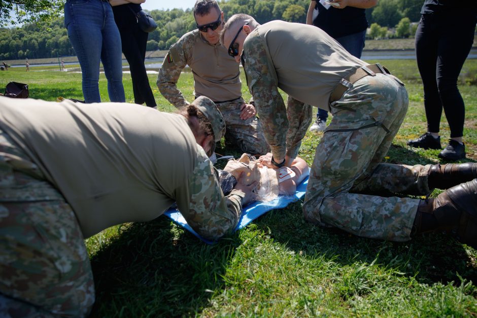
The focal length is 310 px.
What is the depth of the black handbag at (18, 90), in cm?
330.2
